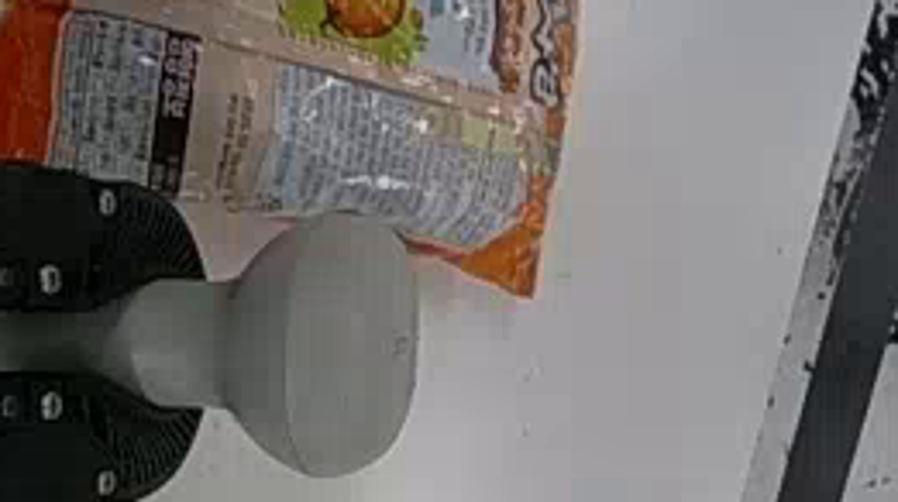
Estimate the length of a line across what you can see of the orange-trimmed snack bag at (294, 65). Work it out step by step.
Actual span ≈ 20.9 cm
Opposite edges: (4, 14), (562, 114)
Apparent span = √((562 − 4)² + (114 − 14)²) = 567 px
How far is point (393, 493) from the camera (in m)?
0.375
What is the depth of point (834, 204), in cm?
181.3
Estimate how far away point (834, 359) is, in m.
1.951
